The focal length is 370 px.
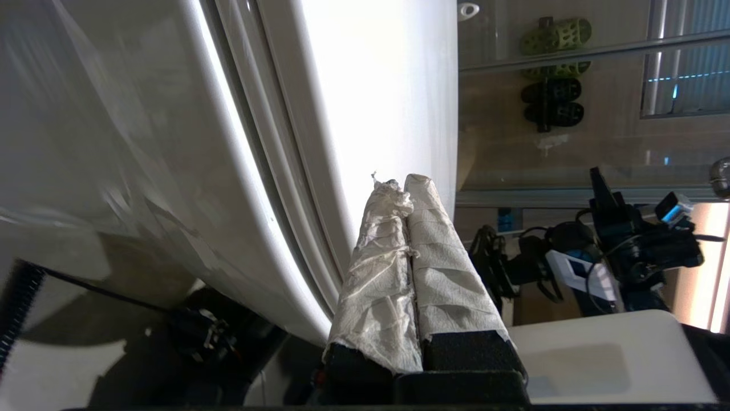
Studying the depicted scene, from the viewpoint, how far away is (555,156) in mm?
1595

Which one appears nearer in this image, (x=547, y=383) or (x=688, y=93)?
(x=547, y=383)

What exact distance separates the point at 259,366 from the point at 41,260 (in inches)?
11.87

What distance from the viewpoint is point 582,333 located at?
1.357ft

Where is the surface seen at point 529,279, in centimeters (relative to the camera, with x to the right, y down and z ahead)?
(29.1, 12.2, 65.9)

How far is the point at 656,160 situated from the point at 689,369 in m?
1.459

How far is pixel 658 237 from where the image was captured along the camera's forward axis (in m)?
0.574

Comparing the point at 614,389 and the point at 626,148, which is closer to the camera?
the point at 614,389

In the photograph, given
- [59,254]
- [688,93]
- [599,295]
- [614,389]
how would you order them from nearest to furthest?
[614,389] → [59,254] → [599,295] → [688,93]

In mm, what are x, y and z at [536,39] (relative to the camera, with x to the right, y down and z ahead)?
(700, -711, 1507)

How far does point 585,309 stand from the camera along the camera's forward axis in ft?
2.059

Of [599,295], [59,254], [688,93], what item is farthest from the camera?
[688,93]

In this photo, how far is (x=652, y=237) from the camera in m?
0.578

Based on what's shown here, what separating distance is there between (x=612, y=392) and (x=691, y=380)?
2.48 inches

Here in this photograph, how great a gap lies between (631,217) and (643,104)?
1.153 m

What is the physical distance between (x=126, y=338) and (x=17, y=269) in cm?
17.5

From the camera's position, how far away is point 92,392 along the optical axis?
19.07 inches

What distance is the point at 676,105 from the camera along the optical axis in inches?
55.05

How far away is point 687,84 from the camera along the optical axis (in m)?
1.373

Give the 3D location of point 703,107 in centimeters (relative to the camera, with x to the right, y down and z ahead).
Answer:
(126.3, -39.3, 137.2)

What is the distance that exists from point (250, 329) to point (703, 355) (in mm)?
480

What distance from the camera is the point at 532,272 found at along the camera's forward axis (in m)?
0.656
